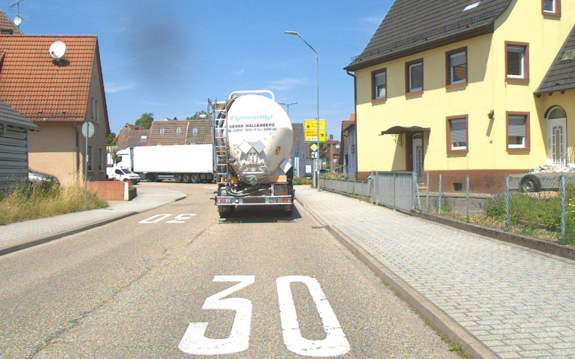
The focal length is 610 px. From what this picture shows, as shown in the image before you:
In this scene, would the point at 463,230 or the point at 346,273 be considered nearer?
the point at 346,273

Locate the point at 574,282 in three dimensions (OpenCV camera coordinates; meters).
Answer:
(3.35, 1.15, 7.22)

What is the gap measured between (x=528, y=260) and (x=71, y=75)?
97.2ft

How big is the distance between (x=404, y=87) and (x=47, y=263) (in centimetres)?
2341

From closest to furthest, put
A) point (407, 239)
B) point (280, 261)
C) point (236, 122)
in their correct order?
point (280, 261), point (407, 239), point (236, 122)

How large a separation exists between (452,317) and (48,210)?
16.8m

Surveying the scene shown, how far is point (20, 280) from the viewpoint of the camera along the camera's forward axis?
27.8ft

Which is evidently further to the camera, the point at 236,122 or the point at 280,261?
the point at 236,122

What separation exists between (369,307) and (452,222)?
8.08 metres

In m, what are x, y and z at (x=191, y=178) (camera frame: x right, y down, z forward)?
(-10.51, -0.07, 66.30)

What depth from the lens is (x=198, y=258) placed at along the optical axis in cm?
1075

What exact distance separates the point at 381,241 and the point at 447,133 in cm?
1714

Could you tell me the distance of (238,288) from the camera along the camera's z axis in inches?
320

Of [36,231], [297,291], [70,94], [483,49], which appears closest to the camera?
[297,291]

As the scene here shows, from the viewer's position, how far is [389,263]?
935cm

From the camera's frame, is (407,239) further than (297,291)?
Yes

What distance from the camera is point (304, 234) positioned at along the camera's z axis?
1486cm

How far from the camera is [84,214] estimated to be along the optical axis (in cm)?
2136

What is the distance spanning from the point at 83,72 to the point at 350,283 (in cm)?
2892

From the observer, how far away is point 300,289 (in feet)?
26.3

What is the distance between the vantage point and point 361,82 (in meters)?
34.0

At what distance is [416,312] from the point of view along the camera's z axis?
6.71 m

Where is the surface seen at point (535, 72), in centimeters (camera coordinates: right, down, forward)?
(1068, -437, 2647)
